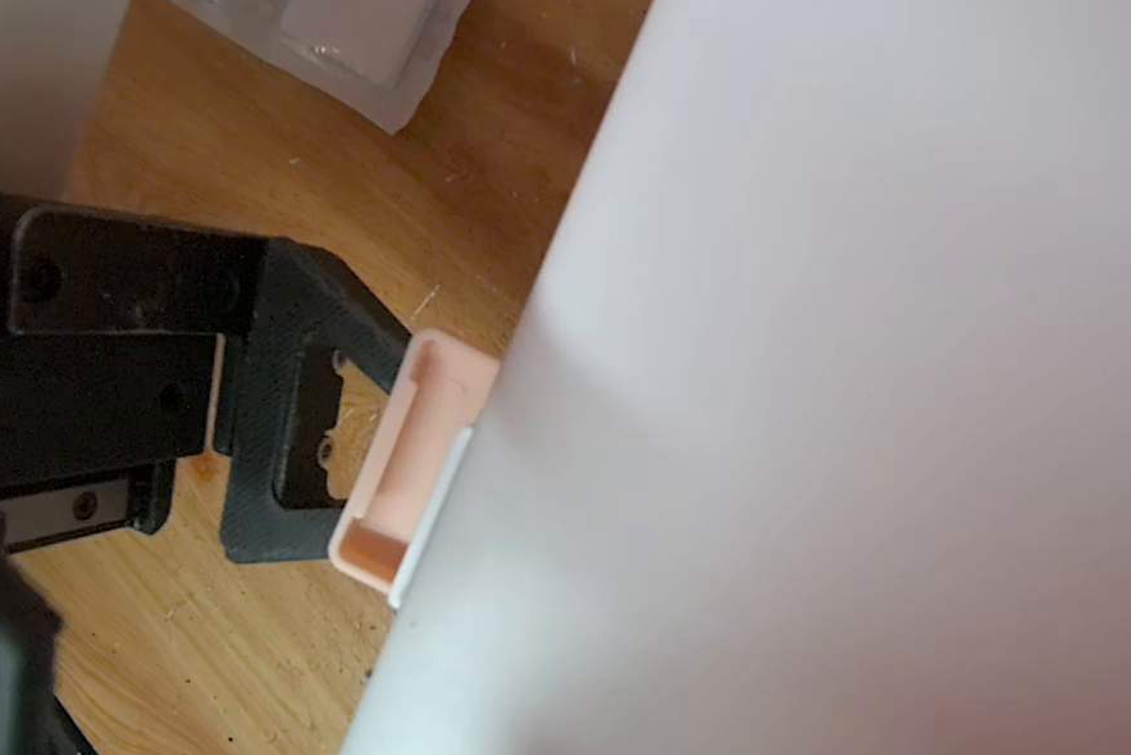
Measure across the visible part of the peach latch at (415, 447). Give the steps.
True span ≈ 4.2 cm
Endpoints: (360, 581), (460, 342)
Span in the image = √((460 − 360)² + (581 − 342)²) = 259 px
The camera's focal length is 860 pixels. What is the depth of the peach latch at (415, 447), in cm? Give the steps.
Distance from the camera = focal length × true span / span in the image = 860 × 4.2 / 259 = 13.9 cm
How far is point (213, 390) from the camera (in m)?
0.190
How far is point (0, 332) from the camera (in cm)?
14.0
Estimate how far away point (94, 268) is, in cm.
15.2
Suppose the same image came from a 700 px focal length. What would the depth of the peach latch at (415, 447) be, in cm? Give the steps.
Distance from the camera = focal length × true span / span in the image = 700 × 4.2 / 259 = 11.4 cm
